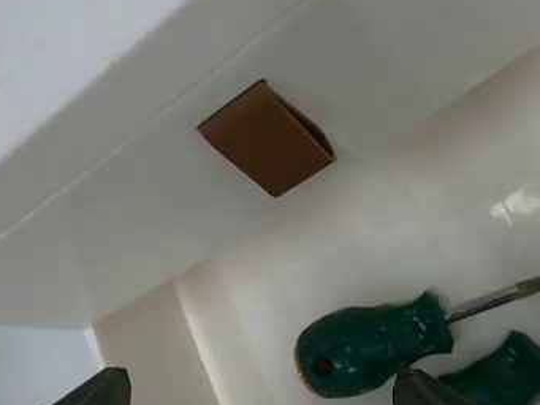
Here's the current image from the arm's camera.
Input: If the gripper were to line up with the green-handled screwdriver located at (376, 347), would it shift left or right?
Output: right
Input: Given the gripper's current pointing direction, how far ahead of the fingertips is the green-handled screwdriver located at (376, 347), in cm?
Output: 5.2
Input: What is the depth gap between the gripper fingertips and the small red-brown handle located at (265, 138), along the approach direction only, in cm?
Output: 4.7
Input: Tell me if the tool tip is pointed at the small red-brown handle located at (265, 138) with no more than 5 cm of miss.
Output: Yes.
